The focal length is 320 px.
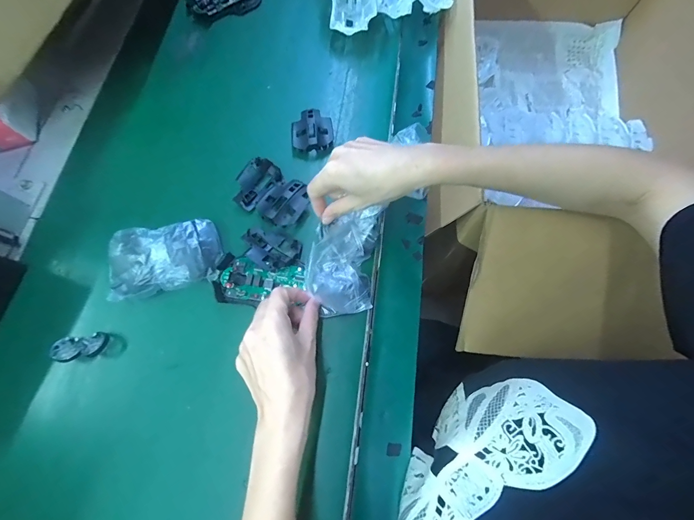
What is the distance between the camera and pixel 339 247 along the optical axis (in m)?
0.37

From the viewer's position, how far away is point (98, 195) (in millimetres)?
433

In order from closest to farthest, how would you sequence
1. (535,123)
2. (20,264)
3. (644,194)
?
(644,194), (20,264), (535,123)

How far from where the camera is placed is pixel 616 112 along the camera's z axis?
621mm

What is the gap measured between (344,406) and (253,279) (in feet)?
0.63

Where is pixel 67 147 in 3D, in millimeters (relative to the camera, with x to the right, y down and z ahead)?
(-355, -143, 412)

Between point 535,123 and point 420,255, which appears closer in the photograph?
point 420,255

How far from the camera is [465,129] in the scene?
15.34 inches

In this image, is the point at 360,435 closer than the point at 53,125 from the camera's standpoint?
Yes

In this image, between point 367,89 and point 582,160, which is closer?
point 582,160

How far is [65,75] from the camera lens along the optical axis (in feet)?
1.44

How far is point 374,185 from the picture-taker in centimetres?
29.7

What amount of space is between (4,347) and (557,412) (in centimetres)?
50.9

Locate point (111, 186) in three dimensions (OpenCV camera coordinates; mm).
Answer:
(-323, -101, 445)

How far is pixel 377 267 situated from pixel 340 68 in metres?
0.30

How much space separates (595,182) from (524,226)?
3.27 inches

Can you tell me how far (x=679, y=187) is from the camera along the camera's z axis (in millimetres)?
259

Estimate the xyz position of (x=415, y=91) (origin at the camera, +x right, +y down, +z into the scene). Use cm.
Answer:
(9.4, -23.2, 44.7)

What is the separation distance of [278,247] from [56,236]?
27.2 centimetres

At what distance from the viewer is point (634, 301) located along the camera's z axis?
357 mm

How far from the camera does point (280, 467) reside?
0.806 ft

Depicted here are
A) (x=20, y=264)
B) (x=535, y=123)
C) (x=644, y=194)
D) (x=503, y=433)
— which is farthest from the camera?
(x=535, y=123)

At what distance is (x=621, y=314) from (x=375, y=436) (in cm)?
30.7
